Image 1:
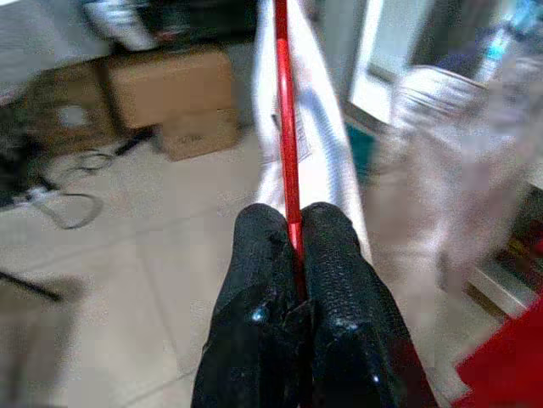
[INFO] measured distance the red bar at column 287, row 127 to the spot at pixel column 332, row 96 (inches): 1.0
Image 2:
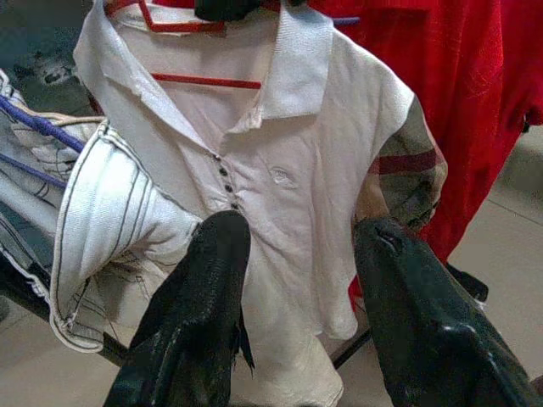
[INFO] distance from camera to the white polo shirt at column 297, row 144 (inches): 12.5
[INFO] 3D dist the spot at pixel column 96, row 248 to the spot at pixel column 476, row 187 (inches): 15.9
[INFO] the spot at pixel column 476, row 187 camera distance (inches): 15.9
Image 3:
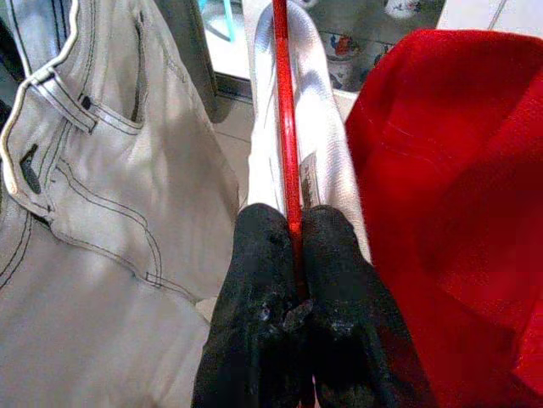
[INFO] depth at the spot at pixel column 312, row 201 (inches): 4.4
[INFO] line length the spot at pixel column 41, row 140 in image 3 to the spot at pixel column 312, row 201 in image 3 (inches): 6.1
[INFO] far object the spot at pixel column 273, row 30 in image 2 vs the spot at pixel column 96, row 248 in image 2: spot at pixel column 273, row 30 in image 2
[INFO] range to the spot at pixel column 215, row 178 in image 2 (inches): 15.0
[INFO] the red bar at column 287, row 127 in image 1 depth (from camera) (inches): 4.5
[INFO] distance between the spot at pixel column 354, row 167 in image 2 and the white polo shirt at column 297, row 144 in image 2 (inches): 2.2
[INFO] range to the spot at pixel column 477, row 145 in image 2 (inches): 14.2
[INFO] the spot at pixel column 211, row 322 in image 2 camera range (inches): 2.5
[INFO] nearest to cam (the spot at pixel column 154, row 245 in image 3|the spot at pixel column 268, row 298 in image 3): spot at pixel column 268, row 298 in image 3
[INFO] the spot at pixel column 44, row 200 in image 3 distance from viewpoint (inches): 7.5
